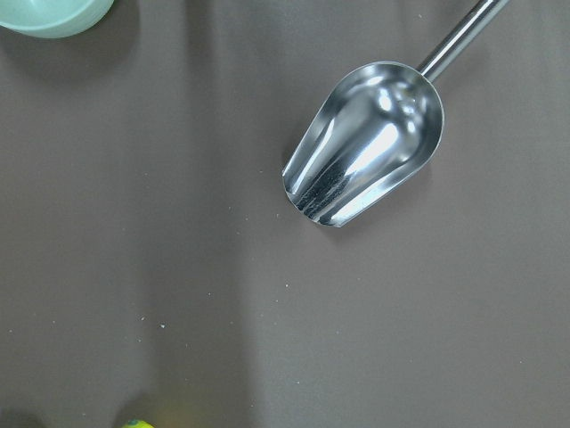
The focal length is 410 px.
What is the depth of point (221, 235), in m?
0.372
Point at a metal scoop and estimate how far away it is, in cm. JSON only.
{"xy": [365, 143], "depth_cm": 35.0}
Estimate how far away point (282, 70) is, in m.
0.376
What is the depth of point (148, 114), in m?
0.377
